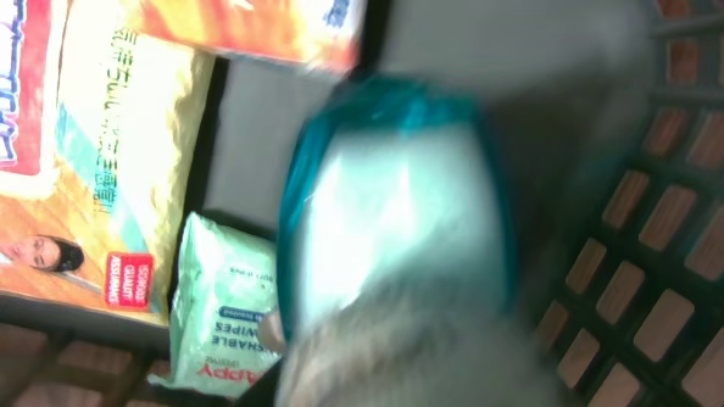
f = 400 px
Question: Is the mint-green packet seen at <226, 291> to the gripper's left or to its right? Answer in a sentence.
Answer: To reach the mint-green packet seen at <226, 291>, the hand has to go left.

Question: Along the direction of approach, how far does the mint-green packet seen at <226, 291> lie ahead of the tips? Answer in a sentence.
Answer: Moving straight along its axis, the tool tip reaches the level of the mint-green packet seen at <226, 291> after 71 mm.

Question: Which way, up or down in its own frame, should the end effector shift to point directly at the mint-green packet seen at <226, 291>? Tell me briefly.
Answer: It's down in the gripper's frame.

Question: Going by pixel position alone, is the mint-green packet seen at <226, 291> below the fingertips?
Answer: No.

